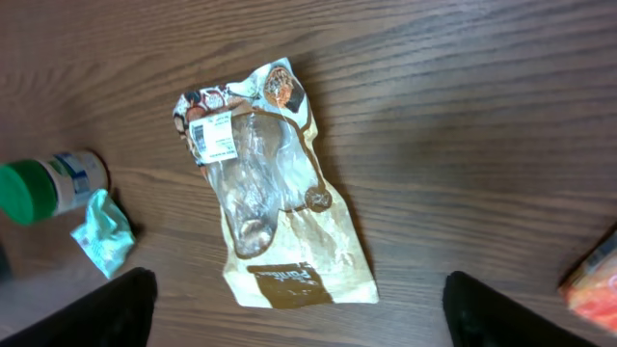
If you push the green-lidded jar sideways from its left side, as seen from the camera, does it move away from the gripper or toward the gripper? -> Toward the gripper.
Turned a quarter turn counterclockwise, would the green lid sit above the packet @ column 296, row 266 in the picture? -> No.
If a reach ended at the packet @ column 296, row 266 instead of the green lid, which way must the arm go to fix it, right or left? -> Left.
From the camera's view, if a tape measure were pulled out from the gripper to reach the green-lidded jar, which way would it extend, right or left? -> Left.
